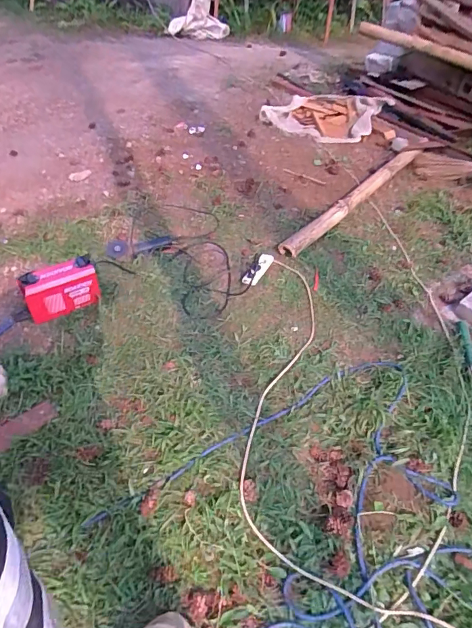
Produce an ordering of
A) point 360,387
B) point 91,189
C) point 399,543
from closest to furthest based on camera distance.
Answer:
point 399,543 → point 360,387 → point 91,189

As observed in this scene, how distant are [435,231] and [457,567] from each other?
61.43 inches

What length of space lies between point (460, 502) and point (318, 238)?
49.30 inches

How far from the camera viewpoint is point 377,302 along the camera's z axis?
1.78m

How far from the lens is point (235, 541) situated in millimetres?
1142

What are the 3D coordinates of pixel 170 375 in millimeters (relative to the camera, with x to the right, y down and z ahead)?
(-226, 212, 1470)

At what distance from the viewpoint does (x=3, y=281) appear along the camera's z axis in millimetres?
1778

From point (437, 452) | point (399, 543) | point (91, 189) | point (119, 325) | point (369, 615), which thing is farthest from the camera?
point (91, 189)

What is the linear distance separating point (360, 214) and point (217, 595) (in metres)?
1.84

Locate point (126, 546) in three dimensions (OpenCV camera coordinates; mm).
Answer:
(-287, 609, 1123)

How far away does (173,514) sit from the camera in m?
1.18

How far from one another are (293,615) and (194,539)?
0.30 metres

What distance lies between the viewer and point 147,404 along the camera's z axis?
4.569 ft

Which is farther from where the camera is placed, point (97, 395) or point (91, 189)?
point (91, 189)

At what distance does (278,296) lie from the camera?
1806 millimetres

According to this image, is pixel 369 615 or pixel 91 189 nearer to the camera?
pixel 369 615

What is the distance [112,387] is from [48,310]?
470mm

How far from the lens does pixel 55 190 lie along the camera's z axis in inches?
92.79

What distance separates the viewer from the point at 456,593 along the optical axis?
1.08 metres

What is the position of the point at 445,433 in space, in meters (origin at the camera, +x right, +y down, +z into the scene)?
(0.663, 0.378, 1.361)

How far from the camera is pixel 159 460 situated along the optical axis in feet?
4.16

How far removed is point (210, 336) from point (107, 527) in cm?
71.0

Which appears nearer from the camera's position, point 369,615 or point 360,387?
point 369,615
